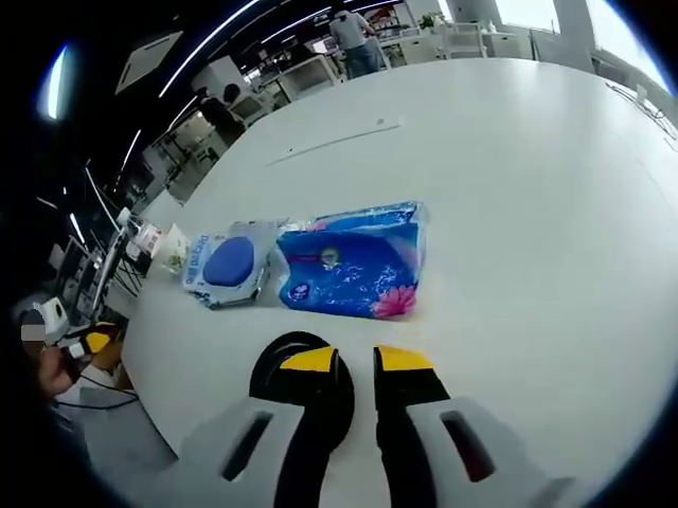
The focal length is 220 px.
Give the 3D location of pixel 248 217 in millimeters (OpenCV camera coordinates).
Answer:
(-167, -50, 347)

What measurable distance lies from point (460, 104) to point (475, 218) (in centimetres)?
29.4

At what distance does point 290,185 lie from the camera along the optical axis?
0.347 m

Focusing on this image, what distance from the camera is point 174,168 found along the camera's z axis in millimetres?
3544

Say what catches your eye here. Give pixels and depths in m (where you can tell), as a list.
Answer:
- tissue pack (355, 273): 0.172 m
- coil (272, 358)
- wipes pack (231, 266): 0.225 m

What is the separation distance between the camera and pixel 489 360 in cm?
11.6

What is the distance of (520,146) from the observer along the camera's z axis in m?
0.208

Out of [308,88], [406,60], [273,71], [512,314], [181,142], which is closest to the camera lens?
[512,314]

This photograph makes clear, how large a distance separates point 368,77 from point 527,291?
886mm

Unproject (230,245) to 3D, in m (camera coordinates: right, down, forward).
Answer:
(-0.145, -0.003, 0.247)

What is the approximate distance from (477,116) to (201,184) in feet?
2.806

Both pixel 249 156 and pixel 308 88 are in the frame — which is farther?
pixel 308 88

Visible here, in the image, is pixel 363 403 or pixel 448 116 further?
pixel 448 116

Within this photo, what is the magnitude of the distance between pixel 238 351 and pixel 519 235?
11.68 inches

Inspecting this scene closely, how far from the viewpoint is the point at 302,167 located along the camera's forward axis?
370mm

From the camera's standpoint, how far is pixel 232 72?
125.70 inches

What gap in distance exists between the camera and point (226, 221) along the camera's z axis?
0.381 m

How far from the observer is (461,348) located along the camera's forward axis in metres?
0.130
